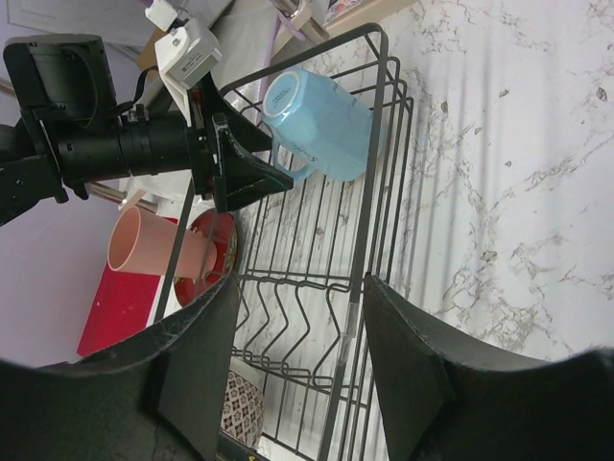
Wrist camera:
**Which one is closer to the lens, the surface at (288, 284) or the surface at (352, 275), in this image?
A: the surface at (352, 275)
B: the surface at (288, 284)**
A

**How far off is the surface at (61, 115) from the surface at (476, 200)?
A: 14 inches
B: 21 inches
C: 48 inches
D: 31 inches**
A

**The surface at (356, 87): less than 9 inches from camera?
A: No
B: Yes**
A

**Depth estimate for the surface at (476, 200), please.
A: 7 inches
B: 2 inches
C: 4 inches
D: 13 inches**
D

